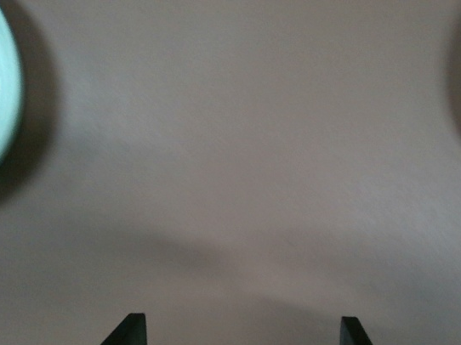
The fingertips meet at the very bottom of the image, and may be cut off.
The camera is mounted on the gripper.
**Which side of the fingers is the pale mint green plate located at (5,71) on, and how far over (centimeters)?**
For the pale mint green plate located at (5,71): 17.4 centimeters to the left.

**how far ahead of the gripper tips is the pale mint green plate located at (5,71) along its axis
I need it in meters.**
Close to 0.081 meters.

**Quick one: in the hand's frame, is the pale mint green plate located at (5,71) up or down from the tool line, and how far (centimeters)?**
In the gripper's frame, the vertical correction needed to align with the pale mint green plate located at (5,71) is 15.2 centimeters up.

